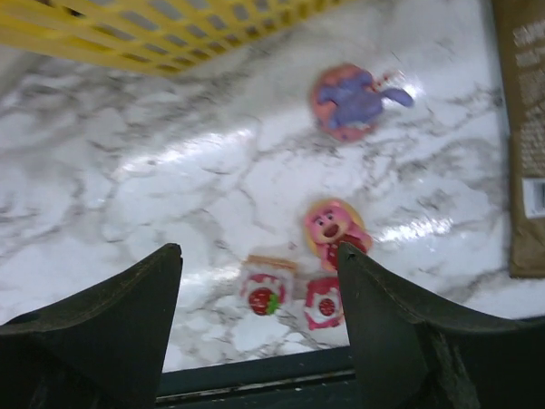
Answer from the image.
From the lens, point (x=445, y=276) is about 327 mm away.
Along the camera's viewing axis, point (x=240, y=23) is 245 mm out.
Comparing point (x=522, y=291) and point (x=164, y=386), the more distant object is point (x=164, y=386).
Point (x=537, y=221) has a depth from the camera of 295 mm.
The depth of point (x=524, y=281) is 321 mm.
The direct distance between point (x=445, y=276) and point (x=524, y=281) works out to 70 mm.
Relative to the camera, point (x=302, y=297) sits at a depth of 344 mm.
